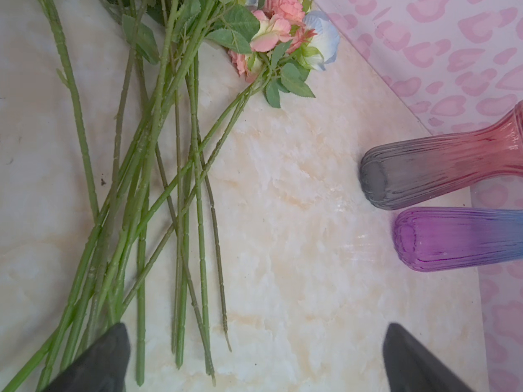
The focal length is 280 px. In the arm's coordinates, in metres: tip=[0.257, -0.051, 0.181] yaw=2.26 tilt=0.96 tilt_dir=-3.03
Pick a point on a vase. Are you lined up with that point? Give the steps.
Vase: at (411, 171)
Where the gripper would land if it went straight down: (121, 301)
Offset right in the image ≈ 0.359 m
Offset up in the image ≈ 0.148 m
Image right, in the arm's axes = (cos(yaw), sin(yaw)) = (cos(2.26), sin(2.26)) = (-0.636, 0.772)
Image up, in the arm's axes = (-sin(yaw), cos(yaw)) = (-0.772, -0.636)
Move = offset right × image right + offset up × image up = 0.359 × (-0.636, 0.772) + 0.148 × (-0.772, -0.636) = (-0.343, 0.183) m
New position = tip + move = (0.257, -0.051) + (-0.343, 0.183) = (-0.086, 0.132) m
Distance to move = √((-0.343)² + 0.183²) = 0.389 m
Lined up (within 0.02 m)? 0.389 ≥ 0.02, so no
